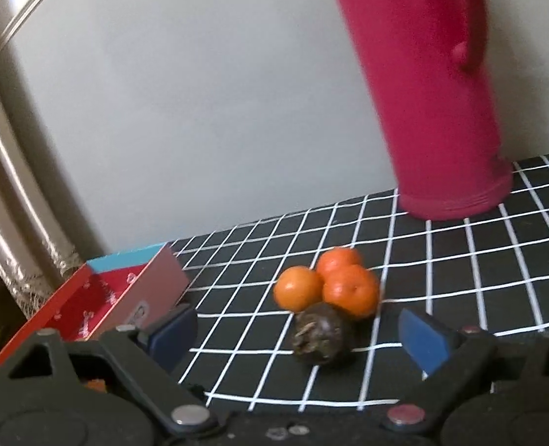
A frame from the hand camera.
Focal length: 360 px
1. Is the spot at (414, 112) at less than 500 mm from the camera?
yes
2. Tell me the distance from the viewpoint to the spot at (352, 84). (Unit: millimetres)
Depth: 424 mm.
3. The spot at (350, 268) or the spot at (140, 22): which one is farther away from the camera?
It would be the spot at (140, 22).
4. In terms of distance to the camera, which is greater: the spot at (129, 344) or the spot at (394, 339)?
The spot at (394, 339) is farther.
